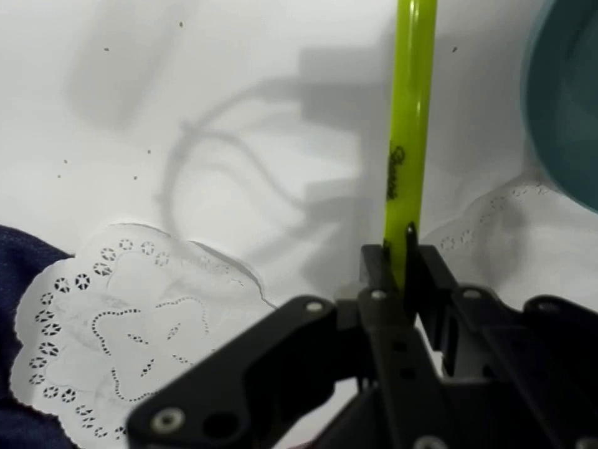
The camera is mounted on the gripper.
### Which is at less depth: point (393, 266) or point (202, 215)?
point (393, 266)

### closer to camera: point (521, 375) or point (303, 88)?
point (521, 375)

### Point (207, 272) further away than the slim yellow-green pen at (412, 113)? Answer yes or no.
yes

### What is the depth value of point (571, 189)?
approximately 25.0 centimetres

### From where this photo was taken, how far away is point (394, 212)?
approximately 15.5 centimetres

